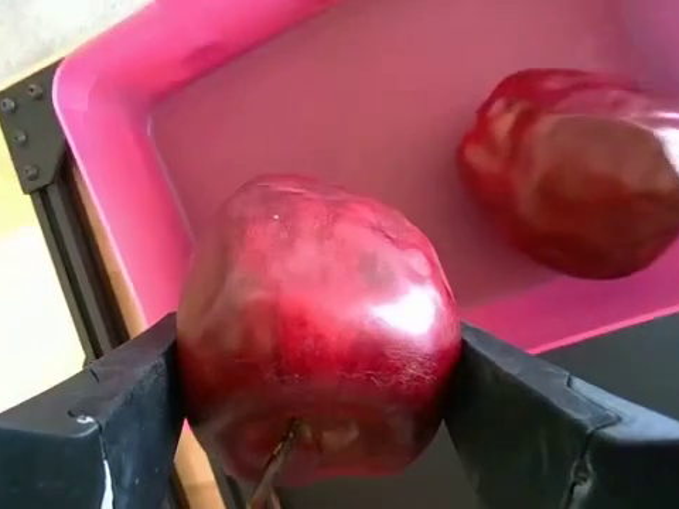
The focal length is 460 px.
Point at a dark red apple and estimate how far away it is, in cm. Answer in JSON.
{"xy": [320, 332], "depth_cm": 7.9}
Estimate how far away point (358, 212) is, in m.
0.091
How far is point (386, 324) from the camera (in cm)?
8.0
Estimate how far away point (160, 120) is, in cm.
25.7
